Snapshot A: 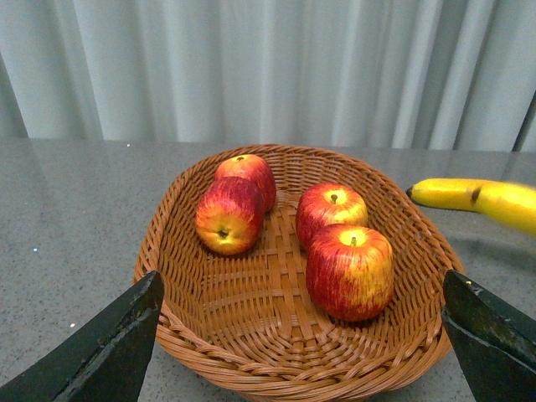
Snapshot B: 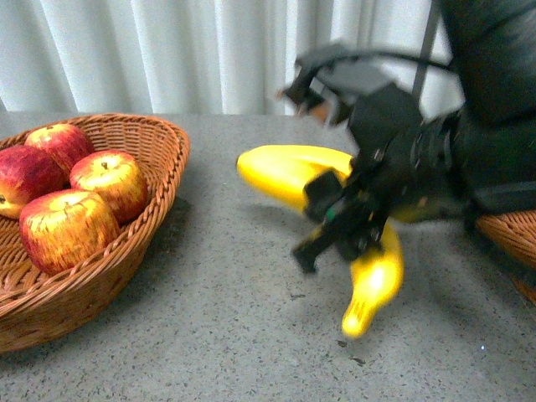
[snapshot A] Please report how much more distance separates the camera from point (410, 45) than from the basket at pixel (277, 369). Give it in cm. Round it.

The additional distance from the camera to point (410, 45), beyond the basket at pixel (277, 369), is 42 cm.

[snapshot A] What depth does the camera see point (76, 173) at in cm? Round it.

The z-distance from the camera to point (76, 173) is 53 cm.

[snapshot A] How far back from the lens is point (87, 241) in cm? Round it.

The image puts point (87, 241) at a depth of 37 cm.

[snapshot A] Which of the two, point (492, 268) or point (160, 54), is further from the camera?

Of point (492, 268) and point (160, 54), the one sitting further away is point (160, 54).

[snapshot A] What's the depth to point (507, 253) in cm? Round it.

From the look of it, point (507, 253) is 36 cm from the camera.

